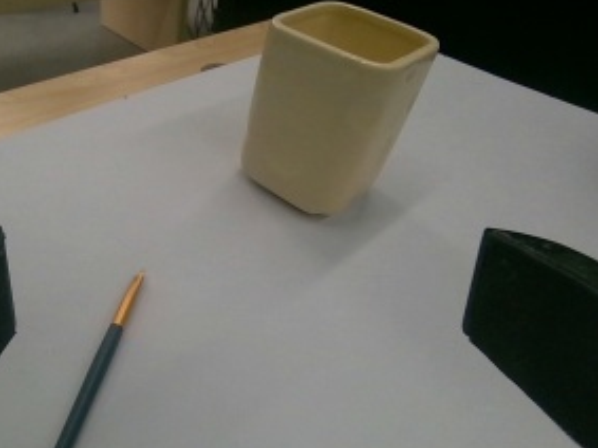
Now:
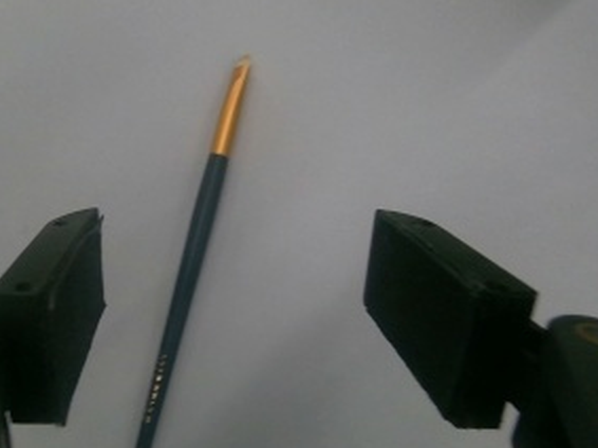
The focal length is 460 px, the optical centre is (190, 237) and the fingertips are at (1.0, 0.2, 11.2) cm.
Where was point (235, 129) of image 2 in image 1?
[130, 311]
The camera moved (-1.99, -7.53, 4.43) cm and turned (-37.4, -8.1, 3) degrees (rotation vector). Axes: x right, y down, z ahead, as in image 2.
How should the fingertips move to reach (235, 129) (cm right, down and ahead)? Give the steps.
Same point in image 1: (130, 311)
Lens distortion: small
Corrected for the turn = (130, 311) rotated by (37.4, 8.1, -3) degrees = (190, -8)
Disparity in y = -8 - 129 = -137 px
Pixels from centre = -8 - 237 = -245 px
Depth = (focal length · move down - pixels from centre · move ahead) / disparity = (460 · (-7.53) - (-245) · 4.43) / (-137) = (-3463.8 - (-1085.35)) / (-137) = -2378.45 / (-137) = 17.4 cm
Right of the camera = (x - centre x) · depth / focal length = (235 - 190) · 17.4 / 460 = 1.7 cm
Down from the camera = (y - centre y) · depth / focal length = (129 - 237) · 17.4 / 460 = -4.1 cm
Offset = (right, down, depth) - fingertips = (1.7, -4.1, 17.4) - (1.0, 0.2, 11.2) = (0.7, -4.3, 6.2) cm
Between the fingers? no
